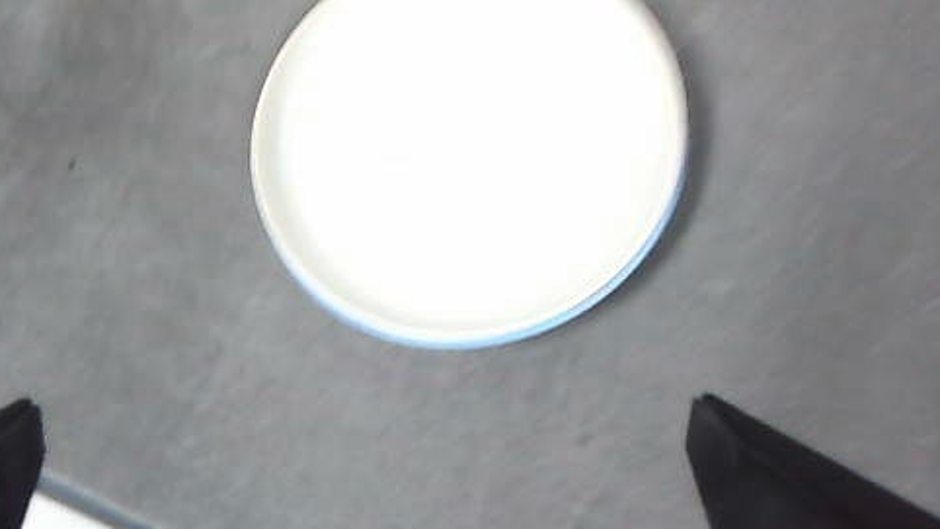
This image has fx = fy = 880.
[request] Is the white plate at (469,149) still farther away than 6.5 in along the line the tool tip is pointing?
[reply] Yep
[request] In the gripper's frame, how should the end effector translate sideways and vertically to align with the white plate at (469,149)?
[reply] Right: 2.0 in, then down: 2.2 in
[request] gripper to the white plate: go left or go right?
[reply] Right
